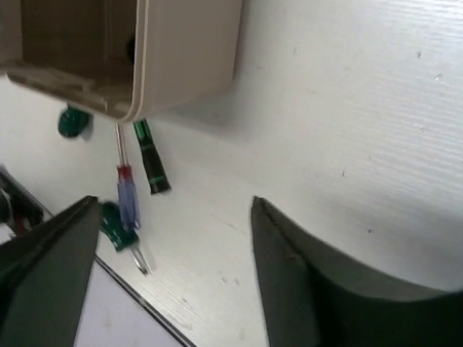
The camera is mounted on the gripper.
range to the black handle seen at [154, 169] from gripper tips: 261 millimeters
